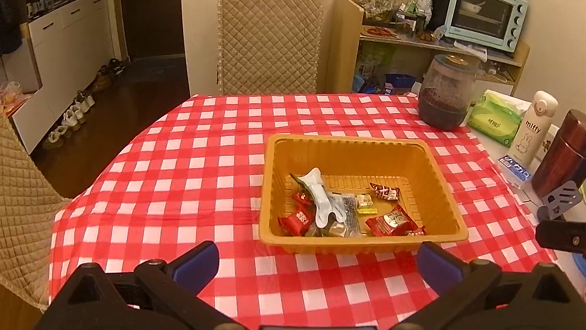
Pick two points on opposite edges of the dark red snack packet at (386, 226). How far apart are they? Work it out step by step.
True size ~ 6.1 cm
Endpoints: (372, 234), (409, 216)
Size in the image = sqrt((409 - 372)**2 + (234 - 216)**2) = 41 px
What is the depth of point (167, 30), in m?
2.55
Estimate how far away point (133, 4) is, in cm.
231.2
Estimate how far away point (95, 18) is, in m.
1.96
